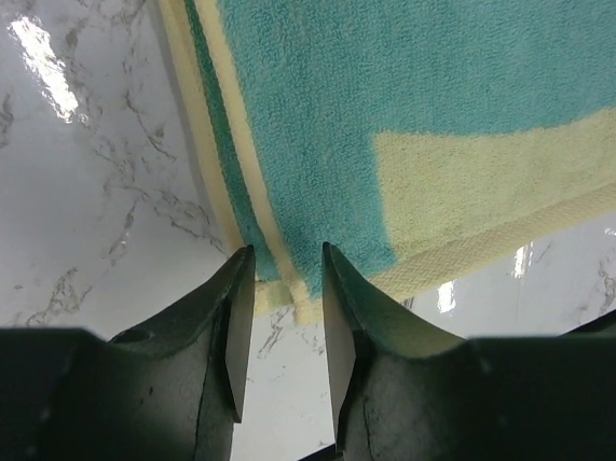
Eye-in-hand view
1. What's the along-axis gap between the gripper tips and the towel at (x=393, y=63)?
approx. 1.6 inches
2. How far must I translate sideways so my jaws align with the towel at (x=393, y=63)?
1.4 inches right
